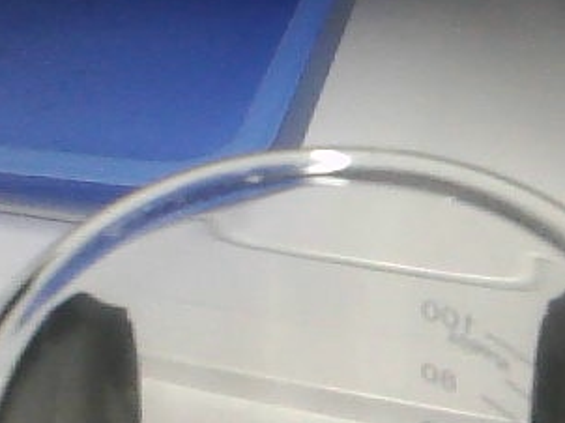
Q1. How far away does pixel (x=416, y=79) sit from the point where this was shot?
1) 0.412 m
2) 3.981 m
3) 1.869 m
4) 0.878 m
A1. 1)

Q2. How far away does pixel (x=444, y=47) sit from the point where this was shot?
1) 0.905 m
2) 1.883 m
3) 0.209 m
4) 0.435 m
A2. 4)

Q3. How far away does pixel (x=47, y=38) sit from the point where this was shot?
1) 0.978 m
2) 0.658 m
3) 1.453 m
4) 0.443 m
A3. 4)

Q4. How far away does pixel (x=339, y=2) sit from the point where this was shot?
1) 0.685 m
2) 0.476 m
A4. 2)

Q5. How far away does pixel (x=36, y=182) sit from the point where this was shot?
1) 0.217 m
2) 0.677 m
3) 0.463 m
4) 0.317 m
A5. 4)

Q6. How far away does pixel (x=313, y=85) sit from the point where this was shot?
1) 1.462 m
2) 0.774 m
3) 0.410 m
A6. 3)

